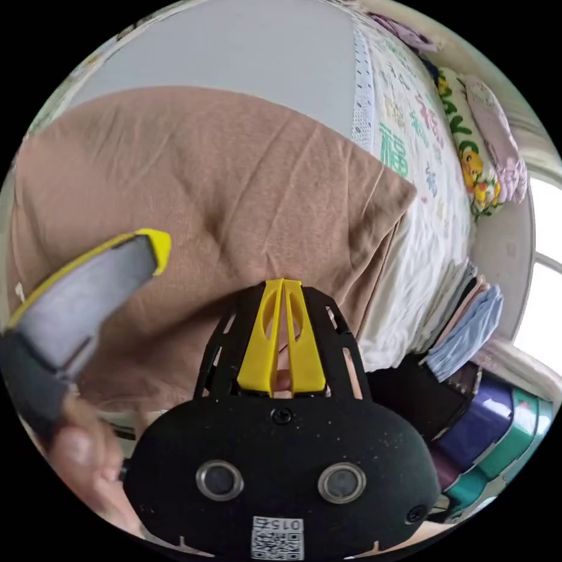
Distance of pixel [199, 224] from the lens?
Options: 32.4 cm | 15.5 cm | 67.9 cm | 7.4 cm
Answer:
15.5 cm
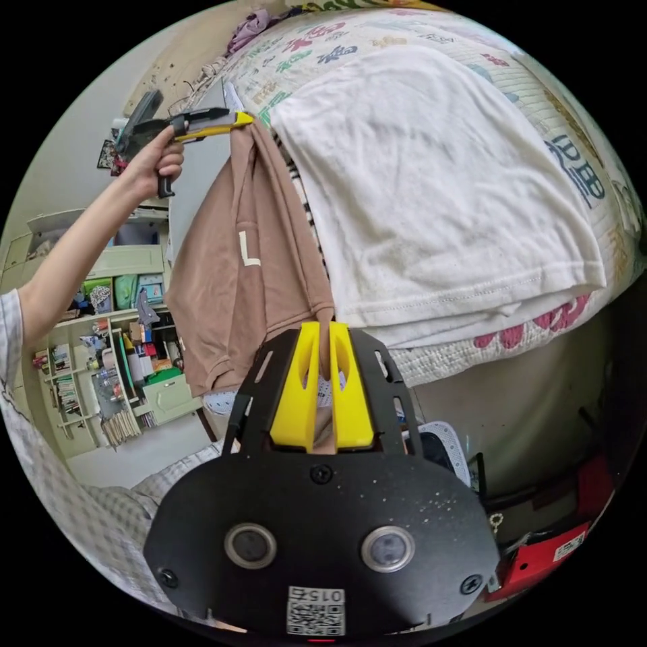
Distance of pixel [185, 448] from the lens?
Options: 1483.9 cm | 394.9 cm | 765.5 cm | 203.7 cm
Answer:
203.7 cm
